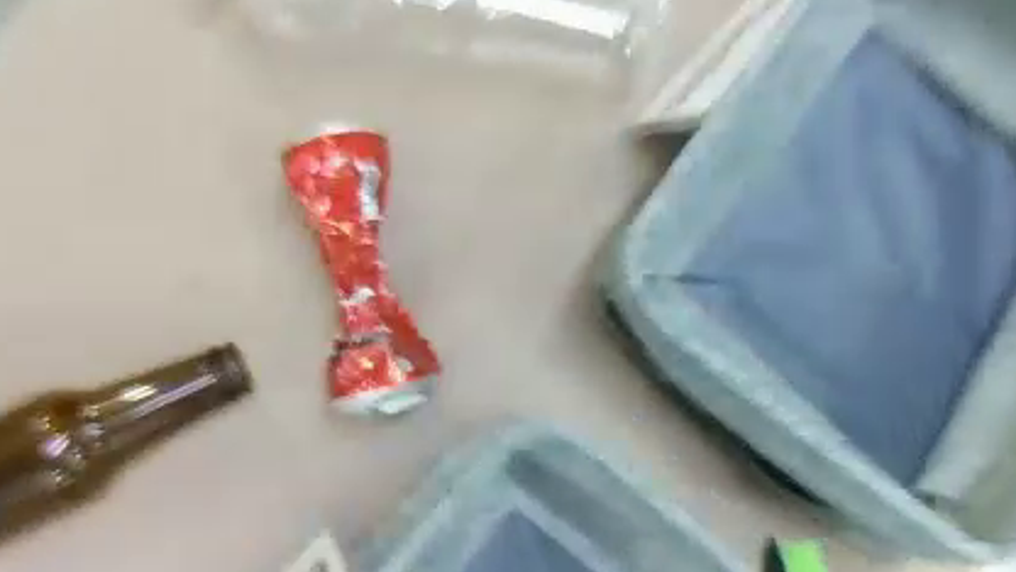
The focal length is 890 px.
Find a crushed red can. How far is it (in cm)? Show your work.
Location: (387, 367)
Edges: (334, 129), (392, 414)
Span in pixels = sqrt((392 - 334)^2 + (414 - 129)^2) = 291 px
True span: about 12.8 cm
Distance from the camera = focal length * true span / span in pixels = 890 * 12.8 / 291 = 39.1 cm
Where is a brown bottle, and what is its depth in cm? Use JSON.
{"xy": [32, 463], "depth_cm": 35.3}
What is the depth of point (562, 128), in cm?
44.0
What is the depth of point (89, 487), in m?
0.371
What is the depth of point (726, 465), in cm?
42.5
